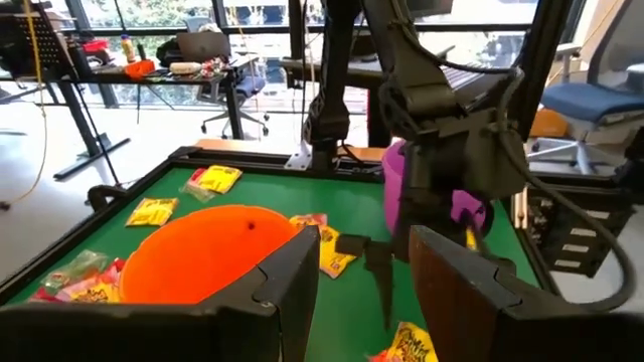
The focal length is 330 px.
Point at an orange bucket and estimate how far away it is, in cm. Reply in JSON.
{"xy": [199, 252], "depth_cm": 38.5}
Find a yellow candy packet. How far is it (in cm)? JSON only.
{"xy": [413, 347], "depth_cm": 36.6}
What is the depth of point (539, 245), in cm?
67.8
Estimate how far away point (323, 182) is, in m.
0.693
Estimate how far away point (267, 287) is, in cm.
6.4
